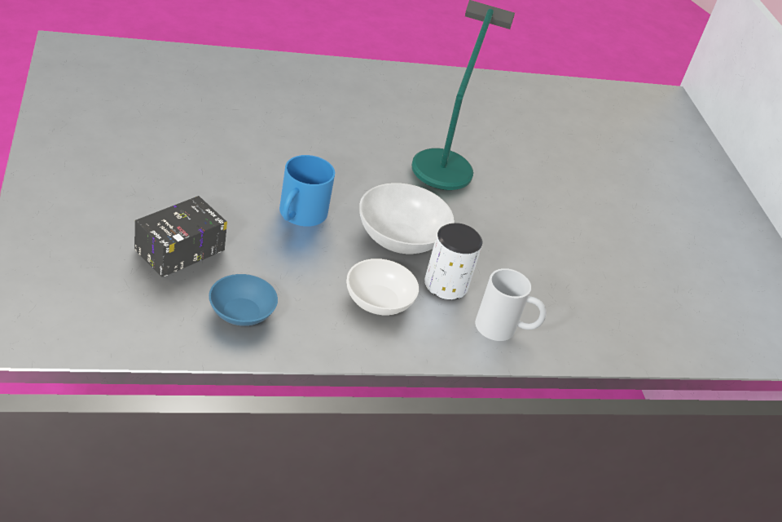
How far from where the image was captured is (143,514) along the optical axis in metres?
0.994

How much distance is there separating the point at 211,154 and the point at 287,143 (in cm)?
15.2

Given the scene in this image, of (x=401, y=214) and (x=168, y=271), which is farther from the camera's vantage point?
(x=401, y=214)

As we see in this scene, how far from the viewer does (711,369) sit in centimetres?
161.8

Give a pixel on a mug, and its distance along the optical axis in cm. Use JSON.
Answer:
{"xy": [305, 196], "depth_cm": 165.8}

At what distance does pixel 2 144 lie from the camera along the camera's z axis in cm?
273.1

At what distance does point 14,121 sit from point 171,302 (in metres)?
1.573

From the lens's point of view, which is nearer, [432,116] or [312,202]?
[312,202]

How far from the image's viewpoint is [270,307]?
1512 mm

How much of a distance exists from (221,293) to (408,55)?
85.16 inches

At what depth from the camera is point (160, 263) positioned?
1.528 metres

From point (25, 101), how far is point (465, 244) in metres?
0.872

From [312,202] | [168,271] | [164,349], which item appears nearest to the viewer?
[164,349]

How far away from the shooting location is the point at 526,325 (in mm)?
1574

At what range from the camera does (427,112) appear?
80.37 inches

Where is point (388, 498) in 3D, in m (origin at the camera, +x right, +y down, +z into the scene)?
(-0.002, 0.249, 1.038)

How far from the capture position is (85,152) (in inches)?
68.53

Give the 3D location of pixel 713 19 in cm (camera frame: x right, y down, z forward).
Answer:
(72.1, -53.9, 221.0)
